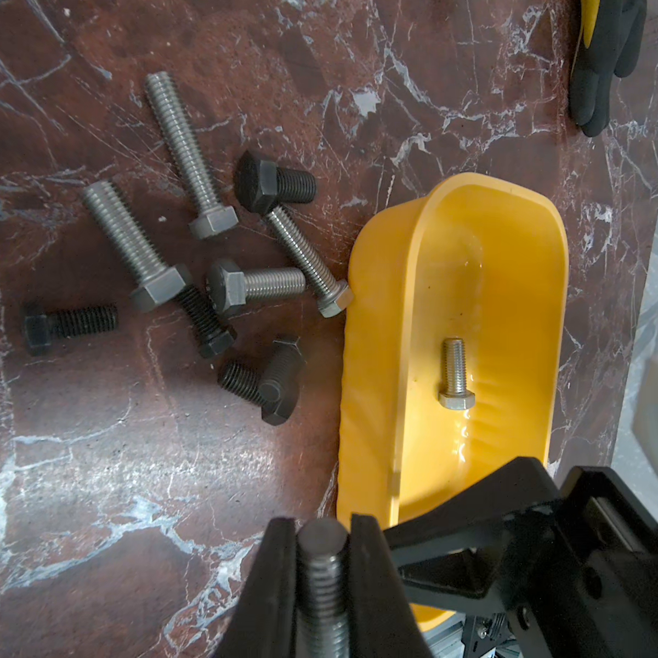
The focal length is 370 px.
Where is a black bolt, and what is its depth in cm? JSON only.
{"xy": [268, 183], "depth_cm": 17.3}
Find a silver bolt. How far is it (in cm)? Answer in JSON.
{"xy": [334, 295], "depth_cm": 20.8}
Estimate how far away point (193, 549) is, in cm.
19.8
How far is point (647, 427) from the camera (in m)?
0.09
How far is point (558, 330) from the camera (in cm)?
26.4
